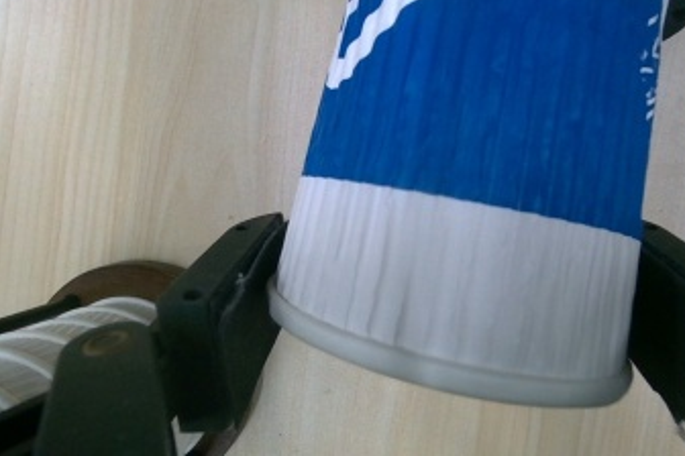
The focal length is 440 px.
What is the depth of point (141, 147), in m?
0.208
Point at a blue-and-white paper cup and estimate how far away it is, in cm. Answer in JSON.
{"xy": [459, 267], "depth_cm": 5.9}
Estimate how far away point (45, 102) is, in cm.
21.0
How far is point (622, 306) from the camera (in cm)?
6.7
